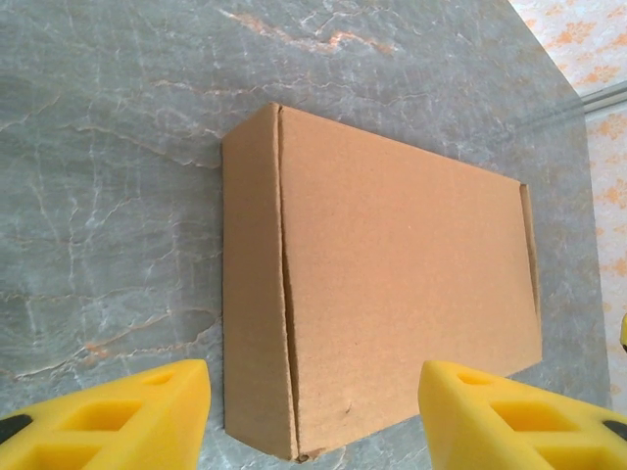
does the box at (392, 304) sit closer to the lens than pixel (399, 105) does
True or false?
True
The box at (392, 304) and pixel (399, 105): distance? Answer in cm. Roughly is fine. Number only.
20
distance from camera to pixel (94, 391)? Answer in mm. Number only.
74
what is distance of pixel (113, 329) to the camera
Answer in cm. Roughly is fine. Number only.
17
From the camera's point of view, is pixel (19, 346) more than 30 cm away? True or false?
False
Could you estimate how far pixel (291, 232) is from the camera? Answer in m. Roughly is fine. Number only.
0.17
